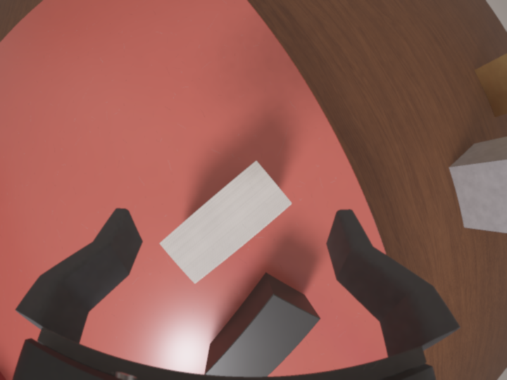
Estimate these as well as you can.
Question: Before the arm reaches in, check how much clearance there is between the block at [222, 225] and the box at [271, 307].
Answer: 5.2 cm.

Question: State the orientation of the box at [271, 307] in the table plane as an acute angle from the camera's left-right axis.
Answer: 56 degrees.

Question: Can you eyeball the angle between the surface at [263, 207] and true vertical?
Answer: 90 degrees.

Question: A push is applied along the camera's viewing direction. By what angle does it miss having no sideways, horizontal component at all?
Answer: 4 degrees.

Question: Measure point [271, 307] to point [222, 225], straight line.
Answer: 8.7 cm.

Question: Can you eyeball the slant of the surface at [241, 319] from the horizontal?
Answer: 90 degrees.

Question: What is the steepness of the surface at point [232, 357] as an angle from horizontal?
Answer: 0 degrees.

